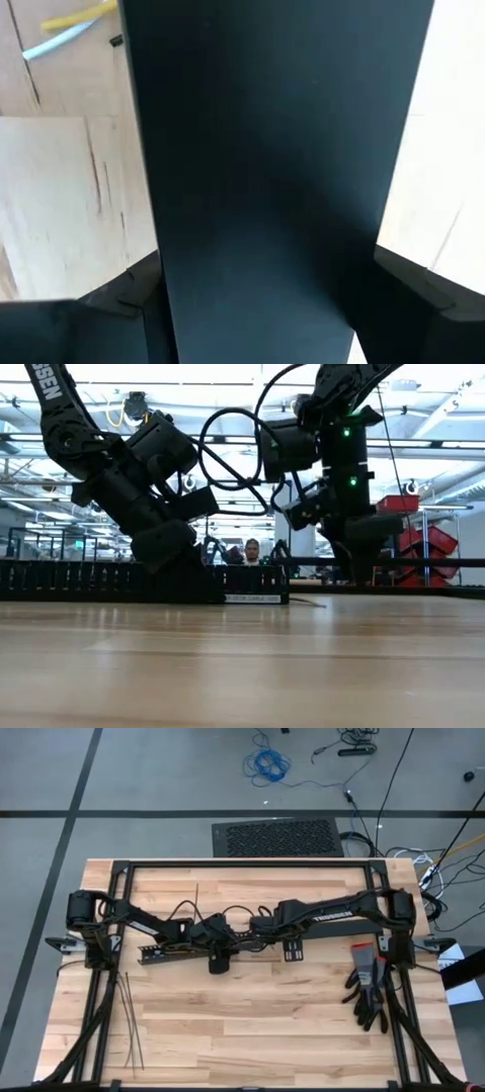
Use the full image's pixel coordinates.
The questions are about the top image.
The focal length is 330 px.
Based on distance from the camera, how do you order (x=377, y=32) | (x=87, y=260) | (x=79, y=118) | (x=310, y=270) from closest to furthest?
(x=377, y=32) < (x=310, y=270) < (x=79, y=118) < (x=87, y=260)

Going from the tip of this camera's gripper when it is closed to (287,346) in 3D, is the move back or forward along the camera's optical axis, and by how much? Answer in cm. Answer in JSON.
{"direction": "back", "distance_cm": 2.3}

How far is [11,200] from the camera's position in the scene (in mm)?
110

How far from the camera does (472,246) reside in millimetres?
191

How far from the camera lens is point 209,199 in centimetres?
6.3

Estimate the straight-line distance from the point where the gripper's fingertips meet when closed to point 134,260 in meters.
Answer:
0.06

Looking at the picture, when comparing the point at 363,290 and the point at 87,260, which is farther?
the point at 87,260

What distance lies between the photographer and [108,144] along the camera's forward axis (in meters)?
0.11

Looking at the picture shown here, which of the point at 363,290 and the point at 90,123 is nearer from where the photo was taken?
the point at 363,290

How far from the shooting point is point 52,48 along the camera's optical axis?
96 millimetres

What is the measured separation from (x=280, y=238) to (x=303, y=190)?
0.01 meters

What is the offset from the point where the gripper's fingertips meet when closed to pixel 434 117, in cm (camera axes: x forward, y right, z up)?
(3.7, 7.8, 4.8)

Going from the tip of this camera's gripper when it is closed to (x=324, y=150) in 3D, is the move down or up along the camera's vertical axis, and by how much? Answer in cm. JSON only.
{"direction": "up", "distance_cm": 2.5}

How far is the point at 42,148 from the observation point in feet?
0.35

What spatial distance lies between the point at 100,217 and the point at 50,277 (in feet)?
0.11

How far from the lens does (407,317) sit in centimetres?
6.6

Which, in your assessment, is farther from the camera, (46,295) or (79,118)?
(46,295)

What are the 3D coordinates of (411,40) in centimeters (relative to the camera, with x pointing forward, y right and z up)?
(5.5, 2.9, 2.4)

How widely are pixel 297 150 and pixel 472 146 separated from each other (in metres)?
0.14

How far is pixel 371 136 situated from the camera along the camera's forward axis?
63 millimetres

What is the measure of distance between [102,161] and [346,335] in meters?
0.10

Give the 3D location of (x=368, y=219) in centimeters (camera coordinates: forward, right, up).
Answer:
(7.2, 2.8, -0.8)

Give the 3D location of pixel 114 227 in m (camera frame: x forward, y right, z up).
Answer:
(0.124, -0.050, -0.017)

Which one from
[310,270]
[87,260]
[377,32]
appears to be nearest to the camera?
[377,32]

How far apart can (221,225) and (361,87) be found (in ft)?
0.12

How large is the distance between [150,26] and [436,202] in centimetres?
16.9

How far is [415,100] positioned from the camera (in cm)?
14.0
